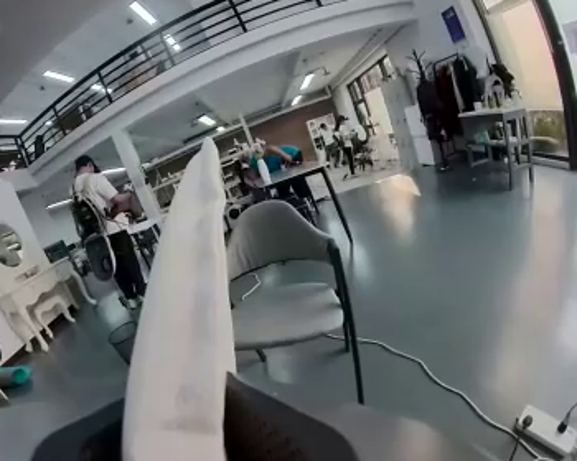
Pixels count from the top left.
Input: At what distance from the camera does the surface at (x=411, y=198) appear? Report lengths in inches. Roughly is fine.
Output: Somewhere near 120 in.
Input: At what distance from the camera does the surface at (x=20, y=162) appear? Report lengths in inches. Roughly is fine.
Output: Somewhere near 135 in.
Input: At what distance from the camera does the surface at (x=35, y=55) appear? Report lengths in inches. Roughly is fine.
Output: Somewhere near 105 in.
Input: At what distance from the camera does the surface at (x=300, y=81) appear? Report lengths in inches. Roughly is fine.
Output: Somewhere near 214 in.
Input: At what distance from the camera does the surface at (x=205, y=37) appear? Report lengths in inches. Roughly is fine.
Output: Somewhere near 135 in.
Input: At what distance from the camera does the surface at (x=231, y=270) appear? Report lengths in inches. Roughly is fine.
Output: Somewhere near 40 in.
